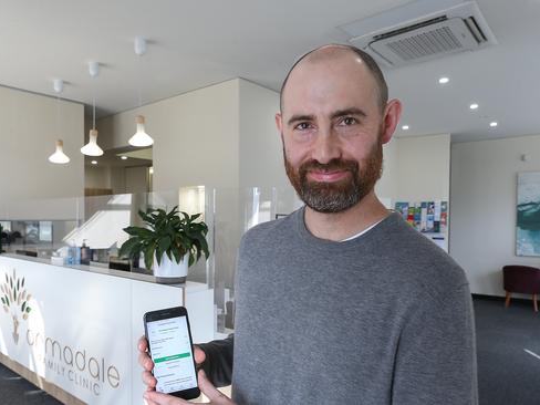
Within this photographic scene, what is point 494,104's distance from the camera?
5.45 m

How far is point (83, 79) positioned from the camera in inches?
168

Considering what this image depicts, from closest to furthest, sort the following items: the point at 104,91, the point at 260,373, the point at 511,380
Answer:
1. the point at 260,373
2. the point at 511,380
3. the point at 104,91

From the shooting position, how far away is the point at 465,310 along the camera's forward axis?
623 mm

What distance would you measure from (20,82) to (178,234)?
3623 millimetres

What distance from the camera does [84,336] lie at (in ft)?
8.86

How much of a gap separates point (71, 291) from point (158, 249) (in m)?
1.22

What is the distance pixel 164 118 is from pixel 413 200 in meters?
5.19

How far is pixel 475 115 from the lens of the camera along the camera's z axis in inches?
239

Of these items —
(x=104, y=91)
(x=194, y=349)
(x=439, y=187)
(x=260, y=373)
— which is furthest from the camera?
(x=439, y=187)

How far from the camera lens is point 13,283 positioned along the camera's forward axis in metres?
3.54

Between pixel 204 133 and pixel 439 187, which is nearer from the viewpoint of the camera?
pixel 204 133

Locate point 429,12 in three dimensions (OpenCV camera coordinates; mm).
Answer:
(1166, -1393, 2852)

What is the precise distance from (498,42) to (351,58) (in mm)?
3563

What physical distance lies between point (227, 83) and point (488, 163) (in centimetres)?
620

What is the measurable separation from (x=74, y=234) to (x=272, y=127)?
273 centimetres

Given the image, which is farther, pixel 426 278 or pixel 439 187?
pixel 439 187

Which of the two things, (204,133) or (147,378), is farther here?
(204,133)

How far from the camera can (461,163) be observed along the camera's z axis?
8.42m

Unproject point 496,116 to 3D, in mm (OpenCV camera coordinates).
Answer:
(3500, -1334, 6111)

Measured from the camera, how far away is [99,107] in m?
5.49

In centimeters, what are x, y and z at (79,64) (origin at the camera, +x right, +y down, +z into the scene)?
(-200, -144, 382)

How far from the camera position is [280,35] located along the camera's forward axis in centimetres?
331
